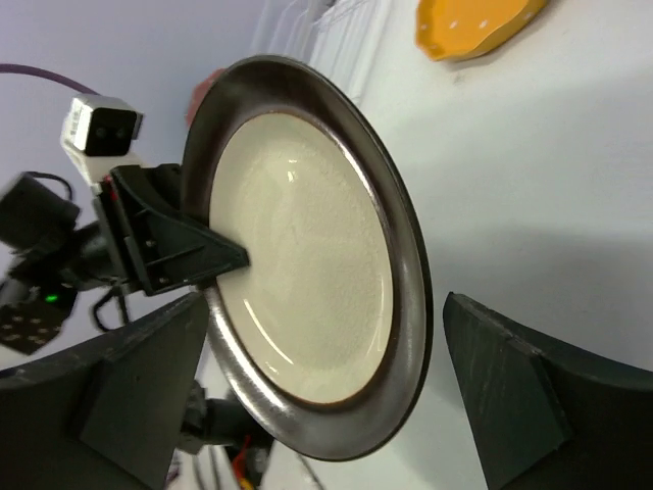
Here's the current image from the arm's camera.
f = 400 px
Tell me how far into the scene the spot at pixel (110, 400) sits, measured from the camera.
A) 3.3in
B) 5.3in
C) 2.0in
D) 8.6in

A)

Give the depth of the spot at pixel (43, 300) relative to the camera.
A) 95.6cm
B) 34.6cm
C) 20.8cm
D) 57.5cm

B)

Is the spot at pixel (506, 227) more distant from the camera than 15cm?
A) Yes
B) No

A)

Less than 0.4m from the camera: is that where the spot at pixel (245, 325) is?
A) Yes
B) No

A)

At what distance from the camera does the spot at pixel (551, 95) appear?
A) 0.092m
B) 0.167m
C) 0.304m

C)

